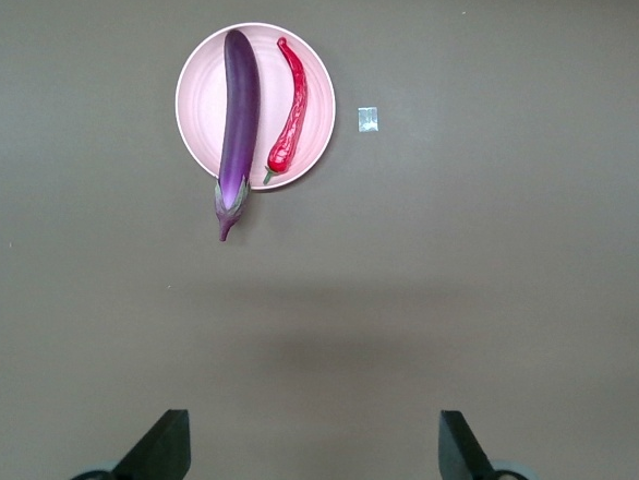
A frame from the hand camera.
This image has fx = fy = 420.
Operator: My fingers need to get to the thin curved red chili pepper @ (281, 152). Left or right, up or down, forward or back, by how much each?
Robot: left: 6.7 centimetres, up: 16.5 centimetres, forward: 38.4 centimetres
